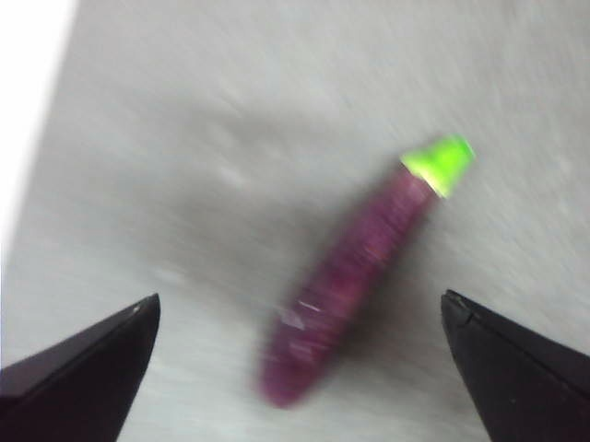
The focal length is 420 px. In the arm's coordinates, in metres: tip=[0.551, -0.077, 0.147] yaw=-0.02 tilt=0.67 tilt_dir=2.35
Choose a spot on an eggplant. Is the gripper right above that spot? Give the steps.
Eggplant: at (355, 267)
Where the gripper would land: (412, 283)
Gap right in the image ≈ -0.022 m
Gap up in the image ≈ 0.011 m
Image right, in the arm's axes = (cos(yaw), sin(yaw)) = (cos(-0.02), sin(-0.02)) = (1.000, -0.020)
Image up, in the arm's axes = (-sin(yaw), cos(yaw)) = (0.020, 1.000)
Move = gap right * image right + gap up * image up = -0.022 * (1.000, -0.020) + 0.011 * (0.020, 1.000) = (-0.022, 0.011) m
Goal = tip + move = (0.551, -0.077) + (-0.022, 0.011) = (0.529, -0.066) m
Length of the move = sqrt((-0.022)^2 + 0.011^2) = 0.025 m
Lined up (within 0.02 m)? 0.025 >= 0.02, so no
